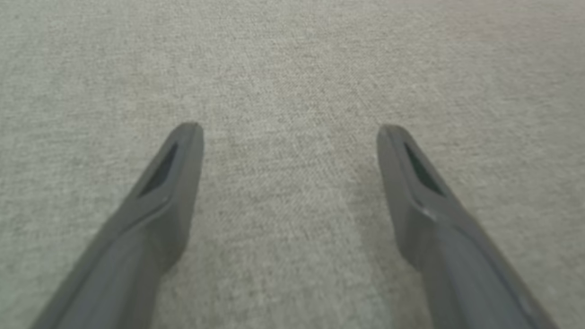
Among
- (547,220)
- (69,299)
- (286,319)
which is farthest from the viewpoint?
(547,220)

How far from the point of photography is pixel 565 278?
9.8 centimetres

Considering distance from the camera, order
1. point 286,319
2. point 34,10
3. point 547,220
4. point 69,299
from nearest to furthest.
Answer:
point 69,299 < point 286,319 < point 547,220 < point 34,10

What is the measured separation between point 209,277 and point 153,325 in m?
0.014

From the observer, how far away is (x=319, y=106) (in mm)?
134

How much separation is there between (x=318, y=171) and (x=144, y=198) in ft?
0.155

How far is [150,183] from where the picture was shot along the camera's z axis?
86 mm

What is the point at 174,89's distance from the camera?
0.134 metres

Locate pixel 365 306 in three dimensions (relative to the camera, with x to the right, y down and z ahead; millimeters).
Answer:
(14, 28, 90)

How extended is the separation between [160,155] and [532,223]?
9.0 centimetres

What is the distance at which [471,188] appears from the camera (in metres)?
0.115

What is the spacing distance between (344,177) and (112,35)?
106 millimetres

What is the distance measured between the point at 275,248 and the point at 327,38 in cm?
9.9

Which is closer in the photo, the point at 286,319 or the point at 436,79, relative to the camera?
the point at 286,319

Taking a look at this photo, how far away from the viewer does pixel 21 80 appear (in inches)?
5.21

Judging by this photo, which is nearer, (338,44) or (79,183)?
(79,183)

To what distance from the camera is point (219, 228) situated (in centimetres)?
9.9

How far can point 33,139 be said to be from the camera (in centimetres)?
11.4

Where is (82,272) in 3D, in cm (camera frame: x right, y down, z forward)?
(-3.3, 1.7, 6.8)

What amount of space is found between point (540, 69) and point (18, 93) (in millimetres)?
182

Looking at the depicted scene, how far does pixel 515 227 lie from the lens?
0.351 ft

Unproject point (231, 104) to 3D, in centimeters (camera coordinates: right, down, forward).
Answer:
(-1.9, -1.9, 13.1)

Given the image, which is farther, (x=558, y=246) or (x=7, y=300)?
(x=558, y=246)
